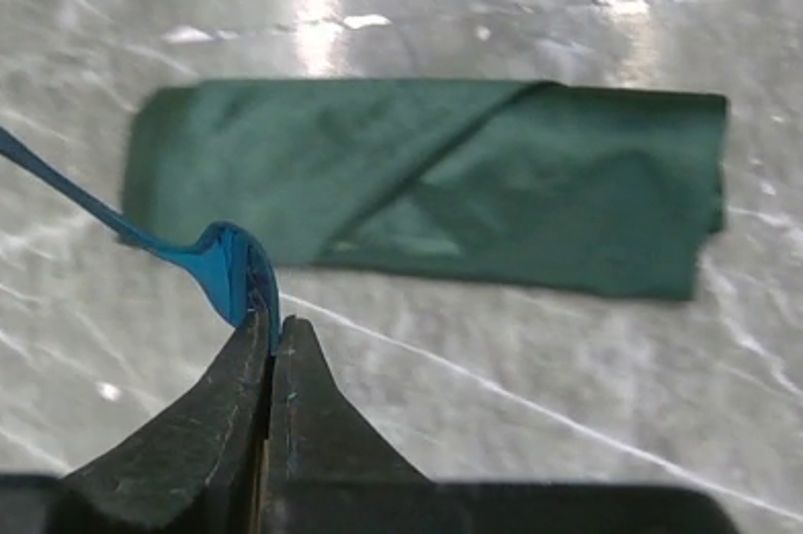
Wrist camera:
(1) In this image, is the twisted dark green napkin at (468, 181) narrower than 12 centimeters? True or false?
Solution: true
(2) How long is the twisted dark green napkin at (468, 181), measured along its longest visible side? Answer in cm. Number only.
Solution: 24.5
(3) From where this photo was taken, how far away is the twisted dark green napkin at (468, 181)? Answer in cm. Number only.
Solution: 32.9
